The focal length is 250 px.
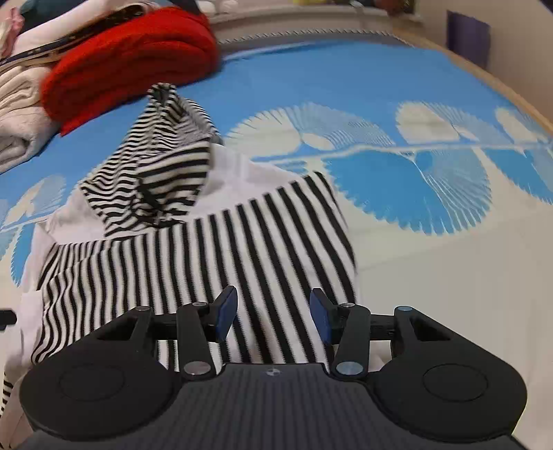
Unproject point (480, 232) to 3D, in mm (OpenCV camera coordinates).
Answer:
(247, 2, 234)

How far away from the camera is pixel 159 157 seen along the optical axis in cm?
29.3

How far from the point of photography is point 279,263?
0.224 metres

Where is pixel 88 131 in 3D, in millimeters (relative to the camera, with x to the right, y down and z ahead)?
(-539, -292, 572)

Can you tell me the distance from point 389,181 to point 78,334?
0.412 m

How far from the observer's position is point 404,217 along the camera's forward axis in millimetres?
263

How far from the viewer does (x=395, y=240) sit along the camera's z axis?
24.6 centimetres

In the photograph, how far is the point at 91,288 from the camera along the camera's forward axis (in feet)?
0.768

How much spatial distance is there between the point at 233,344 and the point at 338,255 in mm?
116

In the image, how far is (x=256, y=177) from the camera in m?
0.309

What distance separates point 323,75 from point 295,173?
38.4 cm

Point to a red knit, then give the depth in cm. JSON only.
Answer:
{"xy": [131, 62], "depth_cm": 51.9}

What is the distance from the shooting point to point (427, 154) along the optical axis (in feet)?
1.072

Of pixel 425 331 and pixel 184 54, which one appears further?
pixel 184 54

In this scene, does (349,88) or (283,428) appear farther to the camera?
(349,88)

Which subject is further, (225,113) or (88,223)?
(225,113)

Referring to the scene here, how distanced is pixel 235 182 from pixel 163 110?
0.874 ft

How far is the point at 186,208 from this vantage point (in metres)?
0.309
